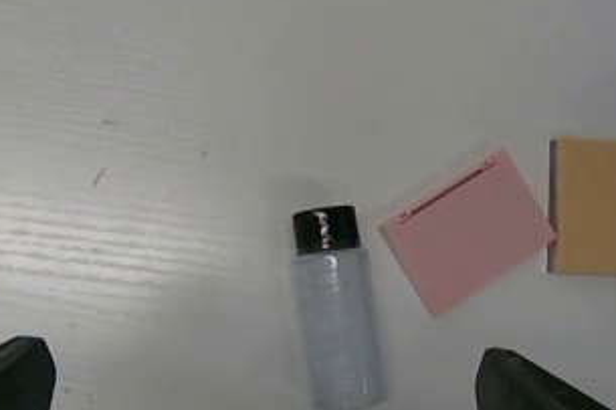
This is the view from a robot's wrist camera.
Width of the vial please.
Around 3.2 cm, I'd say.

Distance of the black cap from the lens?
34.9 cm.

Need the vial's length.
close to 8.8 cm

How much distance separates the camera from the vial?
34.9 cm or so.

